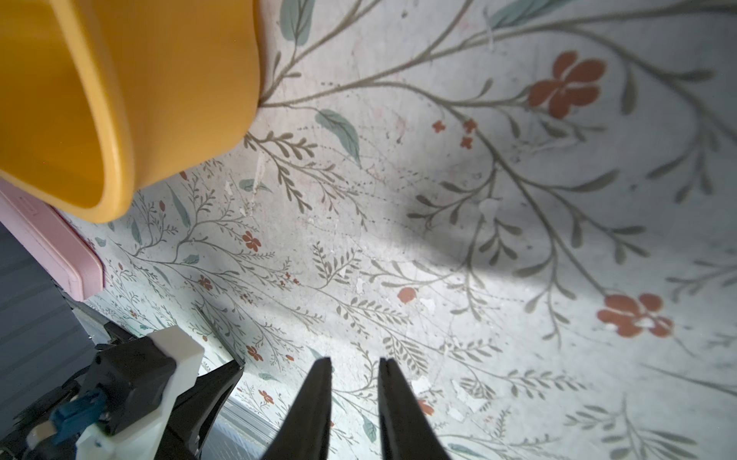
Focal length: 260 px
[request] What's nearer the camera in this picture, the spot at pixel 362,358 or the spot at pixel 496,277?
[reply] The spot at pixel 496,277.
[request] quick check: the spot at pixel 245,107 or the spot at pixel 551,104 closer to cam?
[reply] The spot at pixel 551,104.
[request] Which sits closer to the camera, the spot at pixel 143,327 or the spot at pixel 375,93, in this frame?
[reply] The spot at pixel 375,93.
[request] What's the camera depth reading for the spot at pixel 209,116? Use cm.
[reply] 8.9 centimeters.
